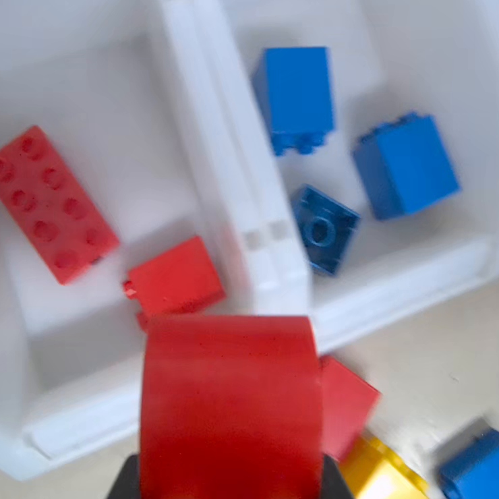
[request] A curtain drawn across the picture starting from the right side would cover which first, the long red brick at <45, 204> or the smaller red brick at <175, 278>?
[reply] the smaller red brick
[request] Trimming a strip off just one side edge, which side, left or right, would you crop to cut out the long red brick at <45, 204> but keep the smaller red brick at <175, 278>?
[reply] left
